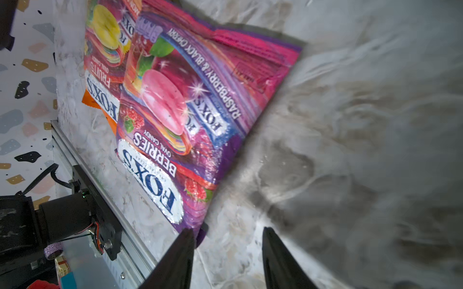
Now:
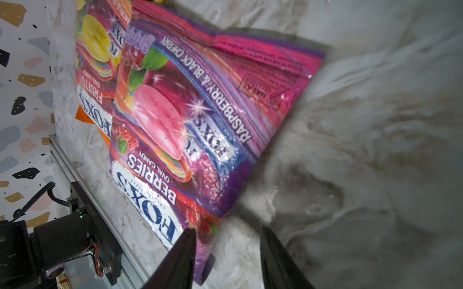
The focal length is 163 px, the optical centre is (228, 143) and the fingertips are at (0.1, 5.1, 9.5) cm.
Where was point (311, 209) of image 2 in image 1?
[289, 178]
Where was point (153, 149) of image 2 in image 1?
[157, 127]
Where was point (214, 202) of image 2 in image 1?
[209, 170]
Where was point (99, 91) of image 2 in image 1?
[107, 76]
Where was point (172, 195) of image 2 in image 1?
[172, 168]
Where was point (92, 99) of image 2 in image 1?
[100, 83]
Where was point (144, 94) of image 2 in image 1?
[151, 77]
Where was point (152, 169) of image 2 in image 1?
[155, 146]
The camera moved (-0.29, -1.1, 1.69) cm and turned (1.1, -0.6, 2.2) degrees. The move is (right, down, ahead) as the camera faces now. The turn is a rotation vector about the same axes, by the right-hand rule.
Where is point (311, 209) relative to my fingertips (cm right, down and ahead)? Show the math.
Match in image 1: (289, 178)
Lens distortion: small
Without the rotation = (289, 178) rotated by (-1.1, 0.6, -2.2) degrees = (293, 179)
Parallax in y = 179 − 209 = -30 px
Pixels from centre = 179 − 143 = 36 px
Depth = (focal length × move down − pixels from centre × move ahead) ÷ parallax = (163 × (-1.1) − 36 × 1.69) ÷ (-30) = (-179.3 − 60.84) ÷ (-30) = -240.14 ÷ (-30) = 8.0 cm
Right of the camera ≈ 4.1 cm
Down from the camera ≈ 3.0 cm
From the fingertips = (right, down, depth) − fingertips = (4.1, 3.0, 8.0) − (0.1, 5.1, 9.5) = (4.0, -2.1, -1.5) cm
Would the fingertips close on that exact spot? no
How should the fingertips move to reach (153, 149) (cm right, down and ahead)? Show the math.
Match in image 1: (157, 127)
Lens distortion: small, but non-square pixels can throw off triangulation
Depth by eye ≈ 10.8 cm
Right of the camera = (x − centre x) × depth ÷ focal length = (153 − 228) × 10.8 ÷ 163 = -5.0 cm
Down from the camera = (y − centre y) × depth ÷ focal length = (149 − 143) × 10.8 ÷ 163 = 0.4 cm
From the fingertips = (right, down, depth) − fingertips = (-5.0, 0.4, 10.8) − (0.1, 5.1, 9.5) = (-5.1, -4.7, 1.3) cm
Would the fingertips close on that exact spot? no
